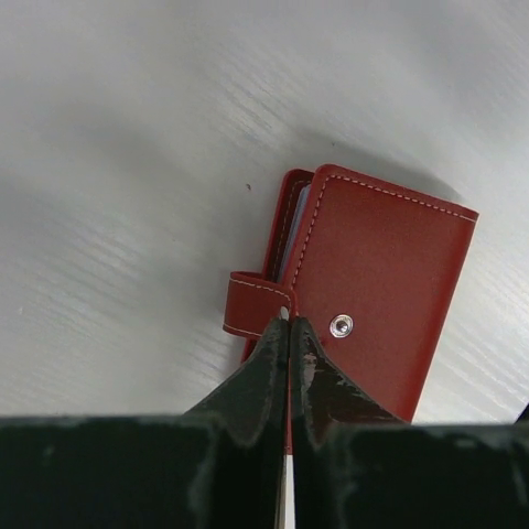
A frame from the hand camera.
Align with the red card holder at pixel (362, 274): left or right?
Right

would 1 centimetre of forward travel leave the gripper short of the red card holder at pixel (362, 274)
Yes

